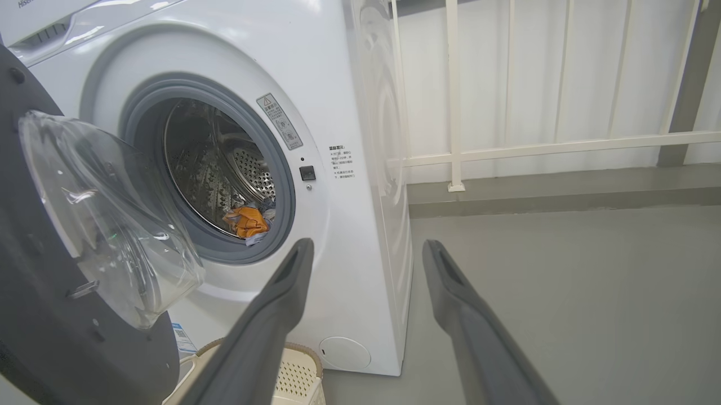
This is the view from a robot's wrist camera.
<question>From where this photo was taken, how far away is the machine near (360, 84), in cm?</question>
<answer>35.2 cm</answer>
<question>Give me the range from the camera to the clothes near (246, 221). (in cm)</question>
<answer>60.2 cm</answer>
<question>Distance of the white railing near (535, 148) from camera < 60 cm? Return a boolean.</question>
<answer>False</answer>
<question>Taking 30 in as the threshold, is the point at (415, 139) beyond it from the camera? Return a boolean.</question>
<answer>True</answer>
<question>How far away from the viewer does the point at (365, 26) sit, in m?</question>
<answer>0.389 m</answer>
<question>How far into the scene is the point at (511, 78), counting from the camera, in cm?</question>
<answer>110.1 cm</answer>
